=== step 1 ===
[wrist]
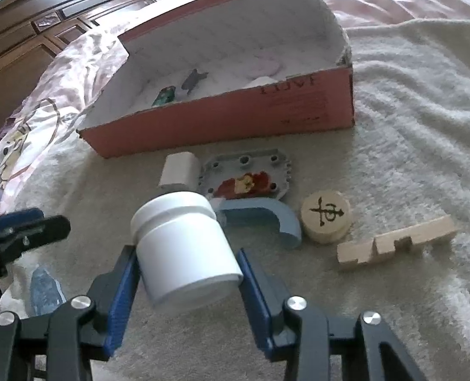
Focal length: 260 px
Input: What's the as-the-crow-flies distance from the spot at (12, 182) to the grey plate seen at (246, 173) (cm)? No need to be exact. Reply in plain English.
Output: Roughly 44 cm.
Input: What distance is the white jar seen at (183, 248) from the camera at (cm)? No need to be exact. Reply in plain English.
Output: Maybe 10 cm.
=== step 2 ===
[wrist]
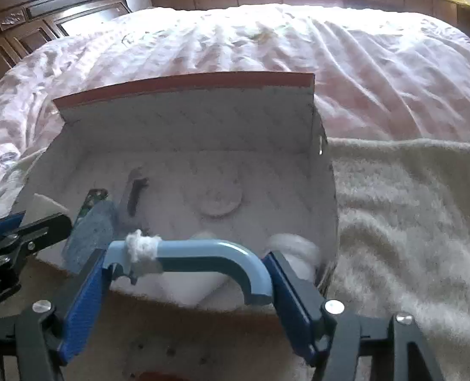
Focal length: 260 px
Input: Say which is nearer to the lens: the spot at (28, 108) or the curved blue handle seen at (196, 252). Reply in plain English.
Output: Looks like the curved blue handle seen at (196, 252).
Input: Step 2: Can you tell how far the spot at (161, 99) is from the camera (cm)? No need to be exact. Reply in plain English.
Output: The spot at (161, 99) sits about 22 cm away.
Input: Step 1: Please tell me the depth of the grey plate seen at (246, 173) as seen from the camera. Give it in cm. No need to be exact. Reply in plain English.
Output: About 18 cm.
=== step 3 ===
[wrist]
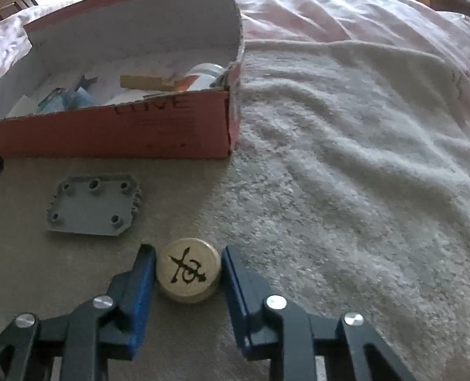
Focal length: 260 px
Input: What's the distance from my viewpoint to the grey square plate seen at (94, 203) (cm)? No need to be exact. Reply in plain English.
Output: Approximately 15 cm.
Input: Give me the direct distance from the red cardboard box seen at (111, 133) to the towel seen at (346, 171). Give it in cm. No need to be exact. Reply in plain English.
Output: 15 cm or so.
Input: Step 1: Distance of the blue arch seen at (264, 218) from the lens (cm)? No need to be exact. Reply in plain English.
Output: 16 cm.
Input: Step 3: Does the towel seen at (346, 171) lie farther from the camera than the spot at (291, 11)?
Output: No
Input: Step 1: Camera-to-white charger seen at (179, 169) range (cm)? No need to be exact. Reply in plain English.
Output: I'd estimate 19 cm.
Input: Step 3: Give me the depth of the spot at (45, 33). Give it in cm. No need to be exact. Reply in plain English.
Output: 22 cm from the camera.
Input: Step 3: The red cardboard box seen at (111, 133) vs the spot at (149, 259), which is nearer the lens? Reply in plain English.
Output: Should be the spot at (149, 259).
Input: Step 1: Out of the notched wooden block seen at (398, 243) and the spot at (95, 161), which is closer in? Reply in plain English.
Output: The notched wooden block seen at (398, 243), I think.
